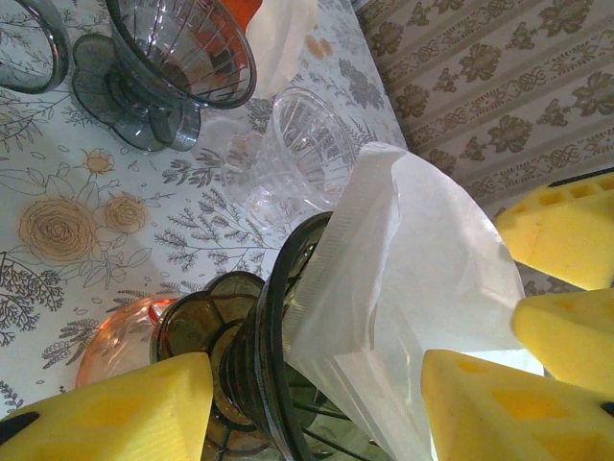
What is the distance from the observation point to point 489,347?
12.3 cm

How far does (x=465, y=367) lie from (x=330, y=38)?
0.620 m

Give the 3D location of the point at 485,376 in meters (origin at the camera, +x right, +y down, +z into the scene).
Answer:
(0.035, 0.029, 0.074)

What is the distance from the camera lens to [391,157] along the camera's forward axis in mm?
117

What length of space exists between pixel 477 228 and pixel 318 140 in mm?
241

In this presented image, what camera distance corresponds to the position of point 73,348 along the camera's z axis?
20.6 cm

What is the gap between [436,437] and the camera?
85mm

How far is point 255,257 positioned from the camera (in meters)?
0.329

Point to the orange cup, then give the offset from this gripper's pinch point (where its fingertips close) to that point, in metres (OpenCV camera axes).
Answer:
(115, 336), offset (-0.119, 0.029, 0.129)

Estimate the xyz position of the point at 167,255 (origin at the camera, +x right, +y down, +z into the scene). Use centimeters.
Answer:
(-10.2, 1.8, 26.6)

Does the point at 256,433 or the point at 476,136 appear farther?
the point at 476,136

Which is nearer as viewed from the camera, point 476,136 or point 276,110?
point 276,110

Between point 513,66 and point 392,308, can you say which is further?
point 513,66

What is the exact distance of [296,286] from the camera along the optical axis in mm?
119

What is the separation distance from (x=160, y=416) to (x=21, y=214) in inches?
7.90

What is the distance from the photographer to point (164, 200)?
0.913ft

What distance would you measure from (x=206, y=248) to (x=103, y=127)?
0.112 metres

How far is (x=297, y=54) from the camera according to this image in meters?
0.374
